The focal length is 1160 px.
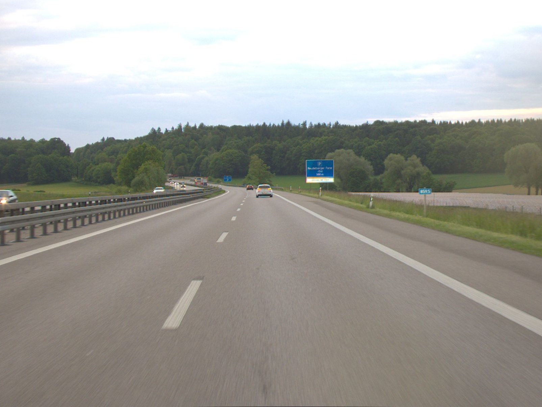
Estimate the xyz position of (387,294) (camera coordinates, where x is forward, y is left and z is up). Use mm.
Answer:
(16548, -1666, -1283)

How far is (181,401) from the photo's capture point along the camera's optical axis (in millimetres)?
8420

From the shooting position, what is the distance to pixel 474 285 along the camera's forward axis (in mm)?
17974

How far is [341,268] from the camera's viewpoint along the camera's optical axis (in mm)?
21400

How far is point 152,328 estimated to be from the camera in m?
12.6

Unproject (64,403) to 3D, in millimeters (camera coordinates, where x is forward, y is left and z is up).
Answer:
(8282, 1469, -1410)

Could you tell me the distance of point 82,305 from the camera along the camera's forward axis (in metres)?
15.0

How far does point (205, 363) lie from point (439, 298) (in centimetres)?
648

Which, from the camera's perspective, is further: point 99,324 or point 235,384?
point 99,324

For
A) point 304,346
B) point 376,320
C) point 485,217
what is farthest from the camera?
point 485,217

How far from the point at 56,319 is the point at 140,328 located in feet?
4.60

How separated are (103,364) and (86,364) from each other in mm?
196

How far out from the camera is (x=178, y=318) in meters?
13.5

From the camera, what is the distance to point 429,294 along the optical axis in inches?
652

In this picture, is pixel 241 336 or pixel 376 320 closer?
pixel 241 336

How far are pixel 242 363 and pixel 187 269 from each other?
1117cm

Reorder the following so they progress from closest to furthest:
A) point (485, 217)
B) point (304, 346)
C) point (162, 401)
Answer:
point (162, 401) → point (304, 346) → point (485, 217)

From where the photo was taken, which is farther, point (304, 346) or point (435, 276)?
point (435, 276)

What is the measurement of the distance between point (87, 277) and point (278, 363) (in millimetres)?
9389

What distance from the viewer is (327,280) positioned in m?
18.7

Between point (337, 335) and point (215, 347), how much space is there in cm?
152

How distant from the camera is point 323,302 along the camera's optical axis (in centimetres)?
1528

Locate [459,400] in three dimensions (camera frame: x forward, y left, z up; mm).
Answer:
(8321, -1354, -1402)
